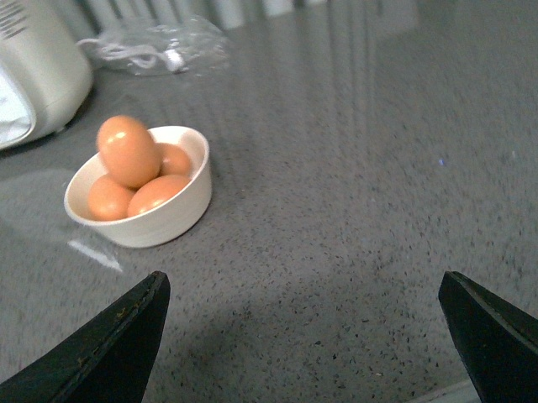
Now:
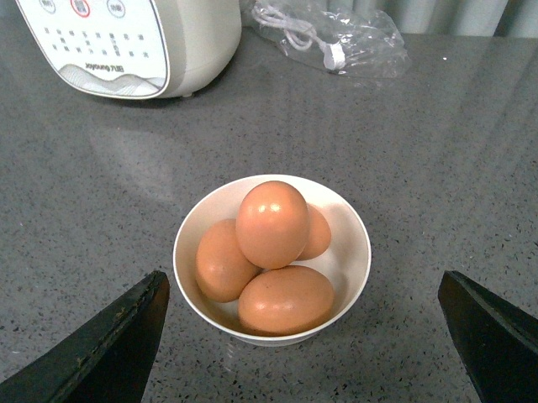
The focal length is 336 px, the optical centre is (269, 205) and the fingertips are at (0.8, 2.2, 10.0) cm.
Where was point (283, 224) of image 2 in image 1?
[130, 143]
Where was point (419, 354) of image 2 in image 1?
[274, 201]
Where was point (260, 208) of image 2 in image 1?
[109, 140]
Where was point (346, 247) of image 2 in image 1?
[199, 158]
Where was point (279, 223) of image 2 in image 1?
[126, 144]
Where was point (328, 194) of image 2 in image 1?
[175, 130]
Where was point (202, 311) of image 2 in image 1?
[99, 222]
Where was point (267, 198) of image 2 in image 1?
[110, 131]
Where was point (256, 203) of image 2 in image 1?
[105, 139]
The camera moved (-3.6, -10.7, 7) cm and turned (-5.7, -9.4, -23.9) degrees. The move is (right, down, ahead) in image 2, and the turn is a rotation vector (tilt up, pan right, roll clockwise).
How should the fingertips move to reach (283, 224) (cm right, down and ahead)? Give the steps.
In image 1: (130, 143)
Lens distortion: small
With the camera's turn undone = (130, 143) rotated by (5.7, 9.4, 23.9) degrees = (229, 73)
Shift in y = 73 − 224 = -151 px
Pixels from centre = 73 − 205 = -132 px
Depth = (focal length × move down − pixels from centre × move ahead) ÷ shift = (336 × (-10.7) − (-132) × 7) ÷ (-151) = (-3595.2 − (-924)) ÷ (-151) = -2671.2 ÷ (-151) = 17.7 cm
Right of the camera = (x − centre x) × depth ÷ focal length = (283 − 269) × 17.7 ÷ 336 = 0.7 cm
Down from the camera = (y − centre y) × depth ÷ focal length = (224 − 205) × 17.7 ÷ 336 = 1.0 cm
Offset = (right, down, depth) − fingertips = (0.7, 1.0, 17.7) − (0.8, 2.2, 10.0) = (-0.1, -1.2, 7.7) cm
If I closed now, would that point be between the fingertips? no
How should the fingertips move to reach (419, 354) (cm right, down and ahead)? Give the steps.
In image 1: (274, 201)
Lens distortion: small
With the camera's turn undone = (274, 201) rotated by (5.7, 9.4, 23.9) degrees = (337, 182)
Shift in y = 182 − 354 = -172 px
Pixels from centre = 182 − 205 = -23 px
Depth = (focal length × move down − pixels from centre × move ahead) ÷ shift = (336 × (-10.7) − (-23) × 7) ÷ (-172) = (-3595.2 − (-161)) ÷ (-172) = -3434.2 ÷ (-172) = 20.0 cm
Right of the camera = (x − centre x) × depth ÷ focal length = (419 − 269) × 20.0 ÷ 336 = 8.9 cm
Down from the camera = (y − centre y) × depth ÷ focal length = (354 − 205) × 20.0 ÷ 336 = 8.9 cm
Offset = (right, down, depth) − fingertips = (8.9, 8.9, 20.0) − (0.8, 2.2, 10.0) = (8.1, 6.7, 10.0) cm
If I closed now, would that point be between the fingertips? no
